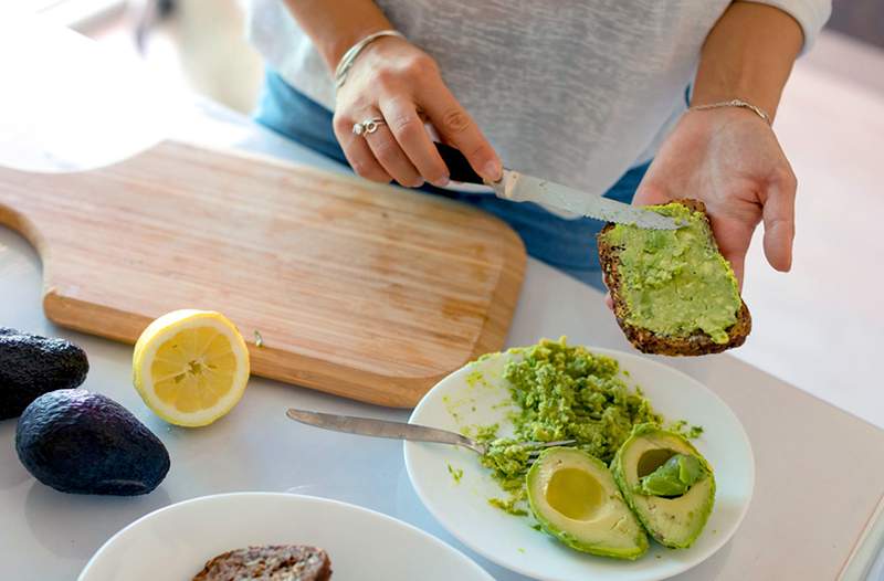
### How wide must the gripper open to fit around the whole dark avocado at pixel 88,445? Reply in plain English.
To grasp the whole dark avocado at pixel 88,445, the gripper must open about 6.1 cm.

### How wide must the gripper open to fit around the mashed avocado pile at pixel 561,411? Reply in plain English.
To grasp the mashed avocado pile at pixel 561,411, the gripper must open about 10.9 cm.

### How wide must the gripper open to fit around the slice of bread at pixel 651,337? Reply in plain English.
To grasp the slice of bread at pixel 651,337, the gripper must open about 8.5 cm.

